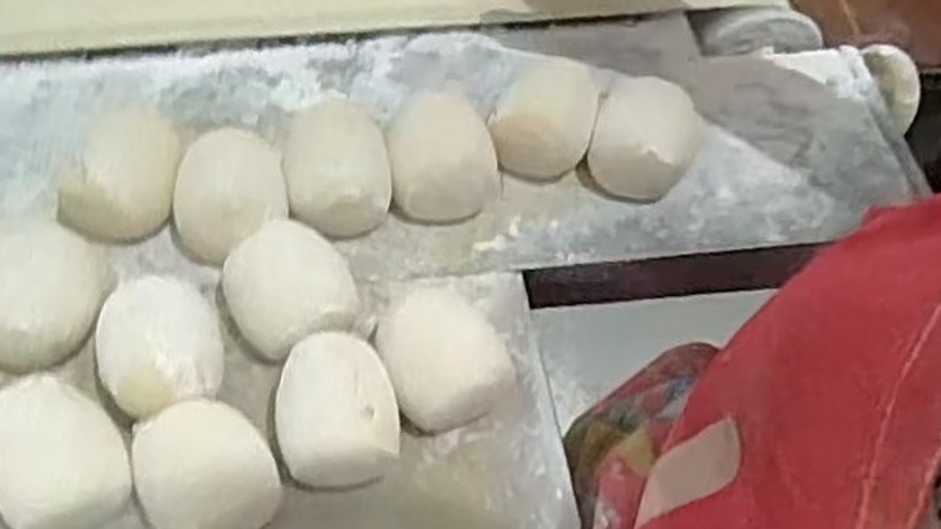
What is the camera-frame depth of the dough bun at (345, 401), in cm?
40.7
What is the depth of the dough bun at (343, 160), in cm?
46.1
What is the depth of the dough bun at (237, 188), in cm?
45.0
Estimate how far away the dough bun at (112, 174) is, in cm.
44.8
